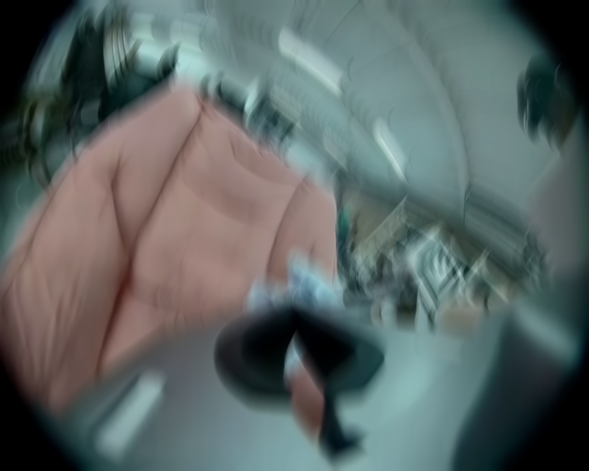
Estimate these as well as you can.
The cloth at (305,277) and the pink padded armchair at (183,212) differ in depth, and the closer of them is the cloth.
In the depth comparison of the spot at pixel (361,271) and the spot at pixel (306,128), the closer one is the spot at pixel (361,271).
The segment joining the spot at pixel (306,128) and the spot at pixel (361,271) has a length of 4789 mm.
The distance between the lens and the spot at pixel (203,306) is 318 mm.
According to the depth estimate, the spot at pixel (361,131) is 2904 mm from the camera.
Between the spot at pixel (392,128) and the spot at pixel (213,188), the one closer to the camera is the spot at pixel (213,188).
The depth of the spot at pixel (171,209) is 270 mm.
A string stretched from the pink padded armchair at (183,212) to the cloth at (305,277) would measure 324 mm.
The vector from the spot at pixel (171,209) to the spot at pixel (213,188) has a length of 117 mm.
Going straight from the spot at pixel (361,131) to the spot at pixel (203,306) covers 4312 mm.
